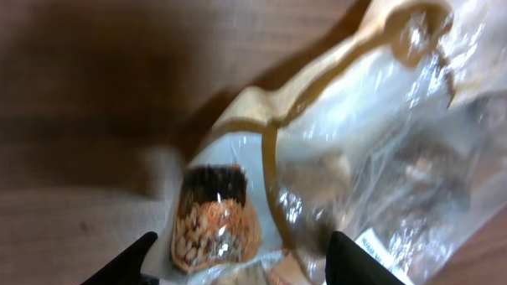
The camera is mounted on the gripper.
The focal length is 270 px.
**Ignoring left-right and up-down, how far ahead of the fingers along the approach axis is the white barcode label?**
0.04 metres

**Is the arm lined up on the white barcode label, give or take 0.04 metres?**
nope

